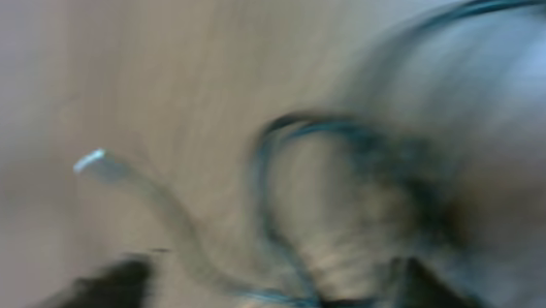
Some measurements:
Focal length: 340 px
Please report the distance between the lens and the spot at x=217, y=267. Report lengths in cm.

Its depth is about 24.6 cm.

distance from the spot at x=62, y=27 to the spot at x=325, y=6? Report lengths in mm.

Close to 336 mm.

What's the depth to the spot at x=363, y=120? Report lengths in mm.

Depth: 128 mm.

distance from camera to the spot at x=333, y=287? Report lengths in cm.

It's 16.6 cm away.

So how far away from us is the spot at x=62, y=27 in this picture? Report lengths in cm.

Estimated at 34.8 cm.

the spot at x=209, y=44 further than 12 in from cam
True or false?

False

